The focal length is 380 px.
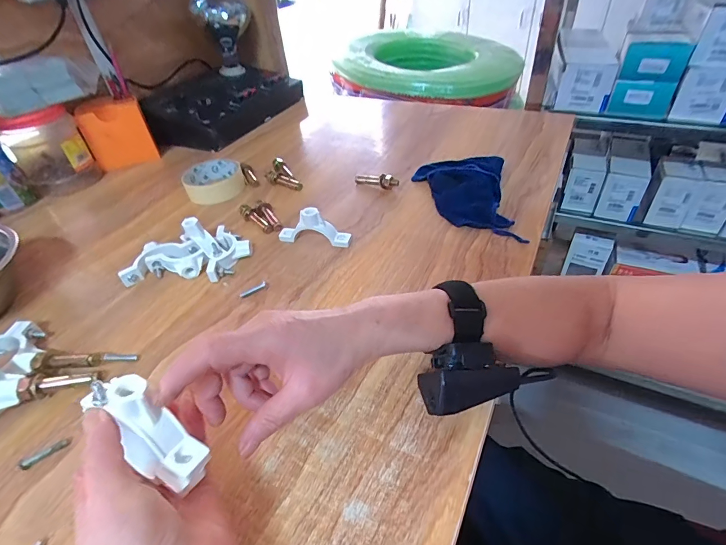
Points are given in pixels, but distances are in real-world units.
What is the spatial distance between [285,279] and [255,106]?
22.94 inches

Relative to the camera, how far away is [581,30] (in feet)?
3.03

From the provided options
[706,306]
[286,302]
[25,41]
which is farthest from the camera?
[25,41]

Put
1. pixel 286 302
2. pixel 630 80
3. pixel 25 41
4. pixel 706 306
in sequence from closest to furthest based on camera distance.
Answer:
1. pixel 706 306
2. pixel 286 302
3. pixel 25 41
4. pixel 630 80

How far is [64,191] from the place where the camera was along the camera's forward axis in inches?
24.74

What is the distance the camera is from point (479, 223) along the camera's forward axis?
45.6 centimetres

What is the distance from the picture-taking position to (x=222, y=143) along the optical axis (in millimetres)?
726

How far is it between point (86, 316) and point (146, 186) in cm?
30.6

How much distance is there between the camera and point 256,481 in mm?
265

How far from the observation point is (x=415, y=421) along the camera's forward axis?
0.29 meters

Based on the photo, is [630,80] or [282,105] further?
[282,105]

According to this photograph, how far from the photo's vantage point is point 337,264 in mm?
432

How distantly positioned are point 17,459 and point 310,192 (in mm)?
419

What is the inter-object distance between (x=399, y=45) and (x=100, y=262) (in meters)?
1.16

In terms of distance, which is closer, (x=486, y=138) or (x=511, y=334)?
(x=511, y=334)

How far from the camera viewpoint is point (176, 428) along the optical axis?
217 mm

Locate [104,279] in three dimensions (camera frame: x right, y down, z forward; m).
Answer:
(-0.304, 0.008, 0.450)

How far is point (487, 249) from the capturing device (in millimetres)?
429

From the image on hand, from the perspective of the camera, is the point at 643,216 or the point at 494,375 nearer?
the point at 494,375

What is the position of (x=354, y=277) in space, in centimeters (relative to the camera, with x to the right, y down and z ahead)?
(-0.9, 0.5, 41.5)

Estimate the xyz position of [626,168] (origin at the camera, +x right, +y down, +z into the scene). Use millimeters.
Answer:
(529, -210, 771)

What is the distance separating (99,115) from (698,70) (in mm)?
988

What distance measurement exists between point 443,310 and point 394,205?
0.27 m
